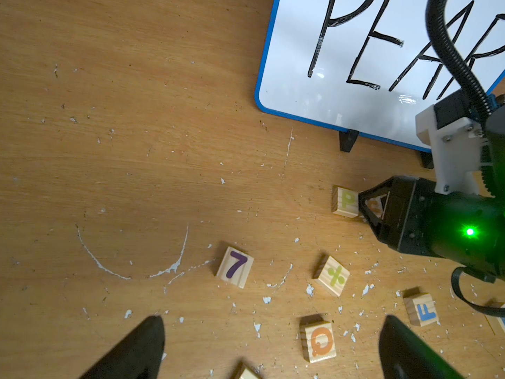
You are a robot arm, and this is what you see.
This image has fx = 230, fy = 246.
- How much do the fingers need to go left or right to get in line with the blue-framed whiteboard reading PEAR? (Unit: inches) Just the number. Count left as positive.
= -4.2
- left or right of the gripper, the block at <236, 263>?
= left
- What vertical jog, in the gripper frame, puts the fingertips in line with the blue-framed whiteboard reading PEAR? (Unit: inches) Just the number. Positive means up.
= 3.3
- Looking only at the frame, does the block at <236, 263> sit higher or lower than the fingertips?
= higher
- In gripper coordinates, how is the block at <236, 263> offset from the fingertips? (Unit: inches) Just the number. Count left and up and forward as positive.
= 1.0, -3.0, 4.6
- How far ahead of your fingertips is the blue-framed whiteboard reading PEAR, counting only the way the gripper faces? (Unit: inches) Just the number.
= 9.8
